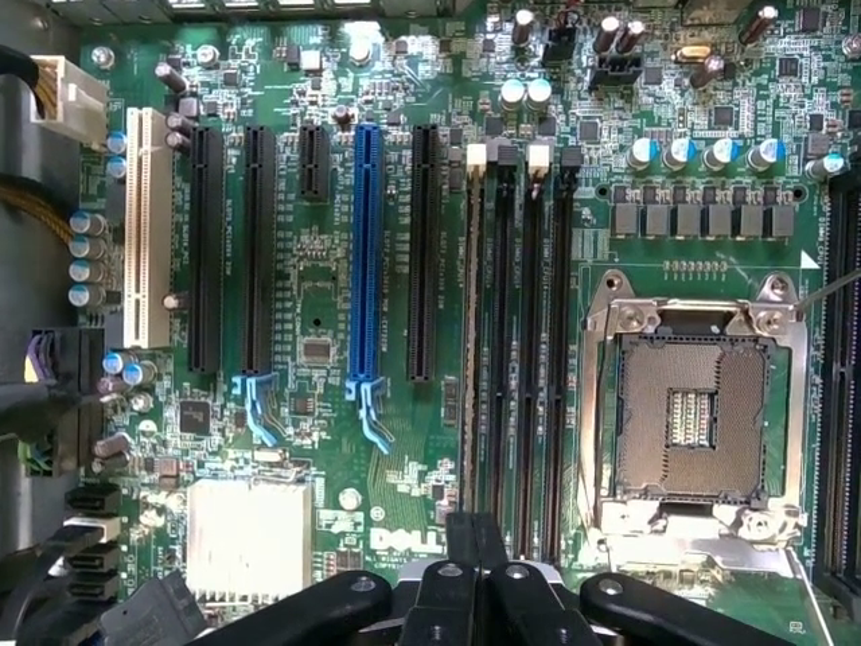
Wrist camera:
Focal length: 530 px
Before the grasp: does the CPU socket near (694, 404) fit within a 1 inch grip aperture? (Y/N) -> N.
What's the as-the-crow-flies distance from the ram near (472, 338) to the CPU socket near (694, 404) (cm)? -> Approximately 8.2 centimeters.
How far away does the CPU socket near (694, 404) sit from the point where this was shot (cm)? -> Approximately 18.7 centimeters.
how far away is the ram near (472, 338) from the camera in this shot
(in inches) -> Approximately 7.5 inches.
